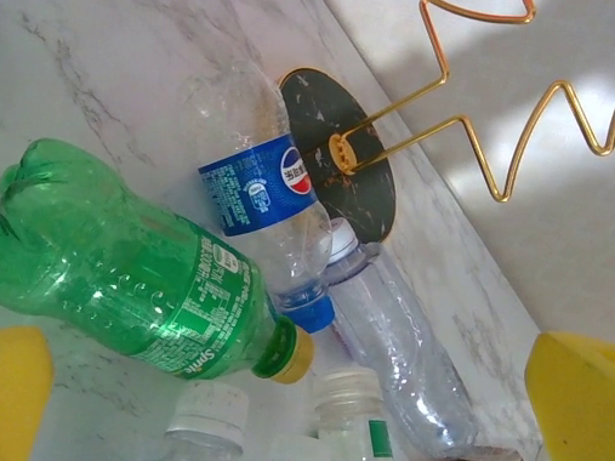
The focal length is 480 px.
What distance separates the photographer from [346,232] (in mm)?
304

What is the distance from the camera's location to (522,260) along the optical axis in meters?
0.641

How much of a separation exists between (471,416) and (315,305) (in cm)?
15.0

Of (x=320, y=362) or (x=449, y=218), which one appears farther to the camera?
(x=449, y=218)

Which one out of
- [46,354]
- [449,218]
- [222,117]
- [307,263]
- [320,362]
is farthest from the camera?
[449,218]

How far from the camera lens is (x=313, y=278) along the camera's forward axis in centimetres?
27.3

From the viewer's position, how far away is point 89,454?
189 mm

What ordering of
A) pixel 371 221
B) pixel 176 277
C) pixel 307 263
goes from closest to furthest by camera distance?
pixel 176 277 → pixel 307 263 → pixel 371 221

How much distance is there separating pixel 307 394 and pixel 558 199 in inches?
16.63

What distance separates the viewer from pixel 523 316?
0.654 m

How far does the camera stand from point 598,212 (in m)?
0.562

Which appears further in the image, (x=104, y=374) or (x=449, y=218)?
(x=449, y=218)

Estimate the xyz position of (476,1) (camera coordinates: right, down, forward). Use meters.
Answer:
(0.164, -0.222, 0.456)

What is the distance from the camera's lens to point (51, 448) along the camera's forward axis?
0.589 ft

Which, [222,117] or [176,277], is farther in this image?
[222,117]

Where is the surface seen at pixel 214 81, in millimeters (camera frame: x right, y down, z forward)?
(-50, -79, 247)

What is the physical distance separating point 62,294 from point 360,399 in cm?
17.8

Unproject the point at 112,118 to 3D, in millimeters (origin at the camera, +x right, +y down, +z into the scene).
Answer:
(-104, -60, 244)

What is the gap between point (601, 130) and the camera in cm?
50.0

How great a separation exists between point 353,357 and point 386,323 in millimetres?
38

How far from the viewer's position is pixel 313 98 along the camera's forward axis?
0.370m

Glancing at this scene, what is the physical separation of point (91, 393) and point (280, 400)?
0.373 feet

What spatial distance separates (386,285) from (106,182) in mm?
192
